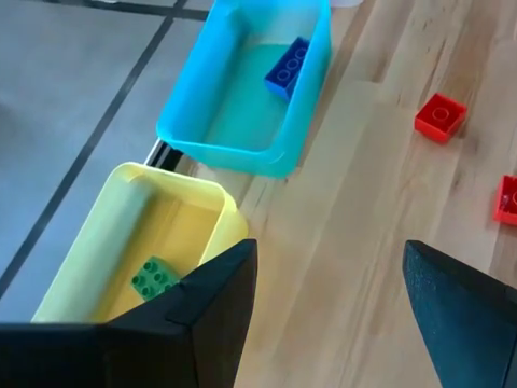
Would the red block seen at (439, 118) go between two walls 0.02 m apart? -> No.
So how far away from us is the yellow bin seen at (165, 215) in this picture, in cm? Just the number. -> 35.6
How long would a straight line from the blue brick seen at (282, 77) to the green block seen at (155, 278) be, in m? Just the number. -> 0.228
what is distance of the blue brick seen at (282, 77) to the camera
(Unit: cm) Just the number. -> 35.4
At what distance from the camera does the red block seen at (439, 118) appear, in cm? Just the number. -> 30.3
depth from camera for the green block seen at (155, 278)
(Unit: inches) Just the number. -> 12.2
